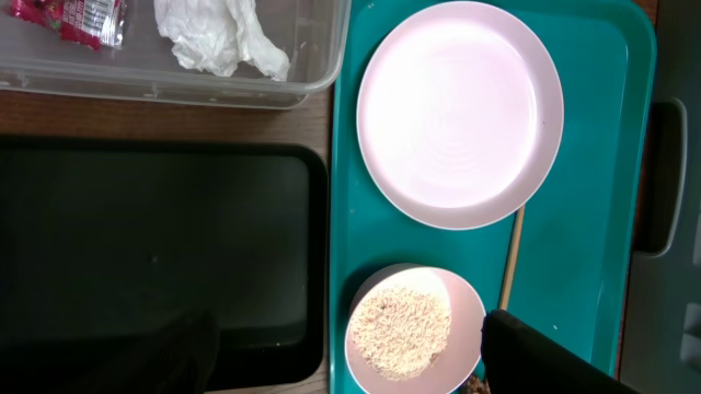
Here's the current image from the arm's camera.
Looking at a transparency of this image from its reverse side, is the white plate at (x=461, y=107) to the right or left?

left

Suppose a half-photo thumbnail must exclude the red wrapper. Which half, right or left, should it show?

right

